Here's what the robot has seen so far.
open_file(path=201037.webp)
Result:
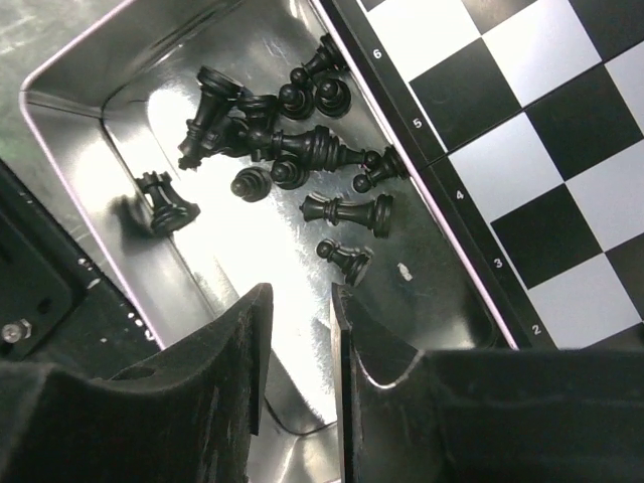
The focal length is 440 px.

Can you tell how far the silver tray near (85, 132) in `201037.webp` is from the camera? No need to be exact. 190mm.
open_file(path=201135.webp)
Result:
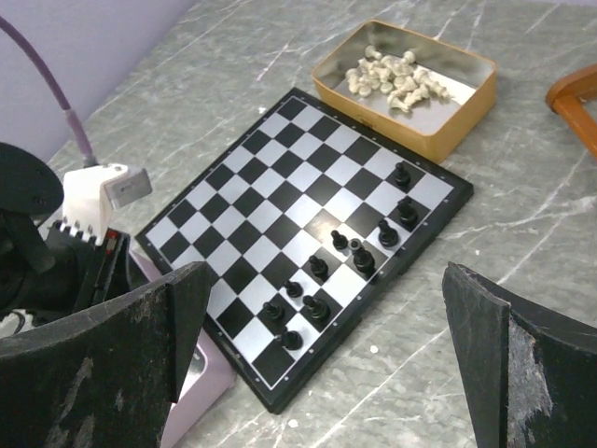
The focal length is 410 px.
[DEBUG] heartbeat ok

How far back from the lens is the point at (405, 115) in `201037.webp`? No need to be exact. 174mm.
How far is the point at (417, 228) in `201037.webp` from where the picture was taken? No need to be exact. 192mm.
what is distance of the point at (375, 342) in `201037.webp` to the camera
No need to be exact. 90mm.
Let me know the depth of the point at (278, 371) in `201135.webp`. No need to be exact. 364mm.
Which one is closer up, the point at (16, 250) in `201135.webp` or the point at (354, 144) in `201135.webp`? The point at (16, 250) in `201135.webp`.
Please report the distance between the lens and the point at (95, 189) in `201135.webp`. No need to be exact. 349mm.
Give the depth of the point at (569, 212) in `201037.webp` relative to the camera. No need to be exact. 170mm.
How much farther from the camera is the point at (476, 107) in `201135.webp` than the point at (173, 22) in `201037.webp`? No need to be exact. 230mm.
